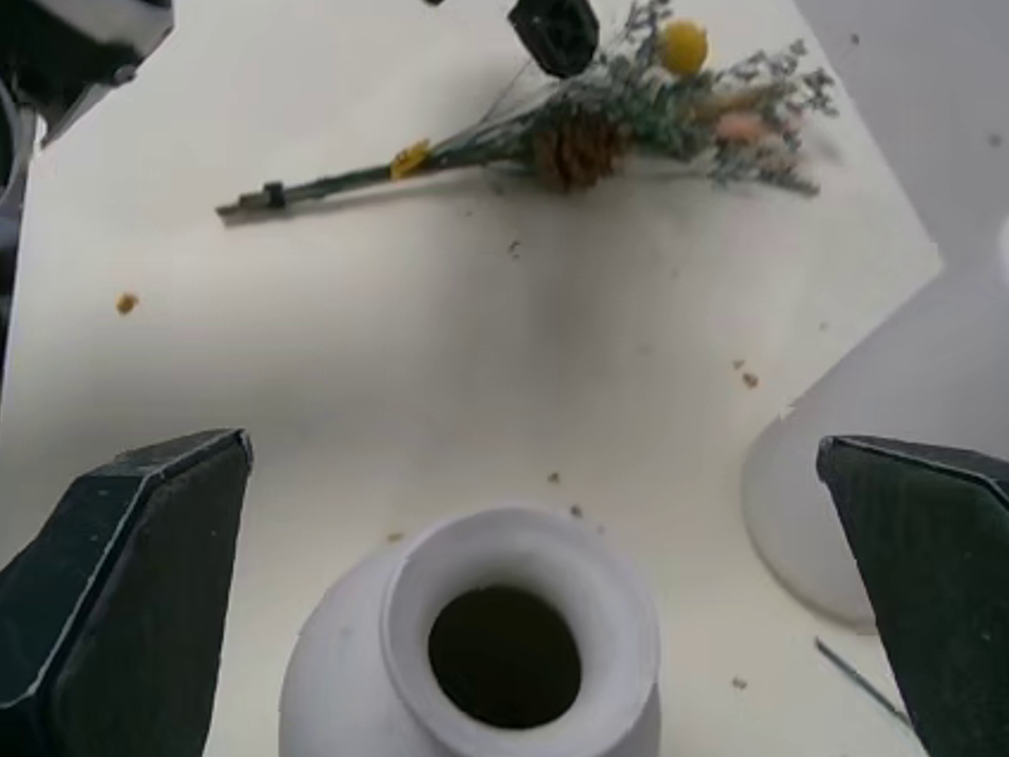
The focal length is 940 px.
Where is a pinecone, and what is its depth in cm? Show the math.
Position in the image: (579, 148)
Opposite edges: (542, 175), (615, 122)
Span in the image = √((615 − 542)² + (175 − 122)²) = 90 px
True span ≈ 3.7 cm
Depth = focal length × true span ÷ span in the image = 940 × 3.7 ÷ 90 = 38.6 cm
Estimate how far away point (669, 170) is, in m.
0.431
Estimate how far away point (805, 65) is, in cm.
50.0
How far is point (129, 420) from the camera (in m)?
0.312
